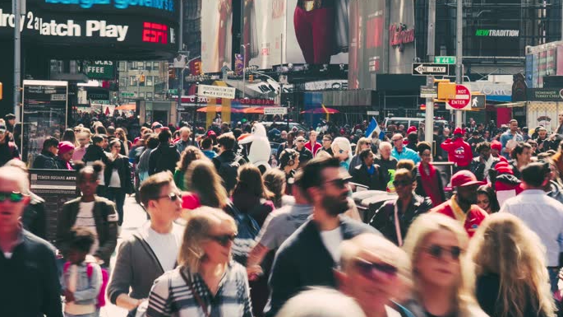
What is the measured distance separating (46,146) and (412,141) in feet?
26.8

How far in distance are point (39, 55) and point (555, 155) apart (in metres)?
35.3

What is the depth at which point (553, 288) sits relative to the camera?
9.63 meters

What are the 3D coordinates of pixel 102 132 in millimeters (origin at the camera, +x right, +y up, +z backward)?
(-3277, 466, -20901)

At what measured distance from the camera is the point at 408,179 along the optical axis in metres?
10.1

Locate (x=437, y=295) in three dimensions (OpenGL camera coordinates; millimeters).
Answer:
(658, -575, -4824)

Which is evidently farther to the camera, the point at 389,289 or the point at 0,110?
the point at 0,110

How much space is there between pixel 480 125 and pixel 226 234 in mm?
39616

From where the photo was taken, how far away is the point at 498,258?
564cm

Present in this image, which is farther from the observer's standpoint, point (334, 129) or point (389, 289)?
point (334, 129)

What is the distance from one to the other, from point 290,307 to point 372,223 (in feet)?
24.7

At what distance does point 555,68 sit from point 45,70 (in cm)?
3346

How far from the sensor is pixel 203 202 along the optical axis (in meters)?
8.60

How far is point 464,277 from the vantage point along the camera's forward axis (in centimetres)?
488

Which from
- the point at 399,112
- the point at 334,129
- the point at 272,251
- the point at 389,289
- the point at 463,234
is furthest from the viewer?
the point at 399,112

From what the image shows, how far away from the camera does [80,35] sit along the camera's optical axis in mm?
40773

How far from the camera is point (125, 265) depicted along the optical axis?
6364mm

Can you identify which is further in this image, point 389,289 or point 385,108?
point 385,108

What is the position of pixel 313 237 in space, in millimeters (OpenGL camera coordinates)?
(161, -397, -5751)

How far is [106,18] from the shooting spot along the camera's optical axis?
41.3 meters

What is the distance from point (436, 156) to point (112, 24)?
18637 millimetres

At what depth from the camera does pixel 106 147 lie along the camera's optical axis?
19.0 meters

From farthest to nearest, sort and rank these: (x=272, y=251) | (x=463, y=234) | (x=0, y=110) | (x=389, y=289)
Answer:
(x=0, y=110) → (x=272, y=251) → (x=463, y=234) → (x=389, y=289)
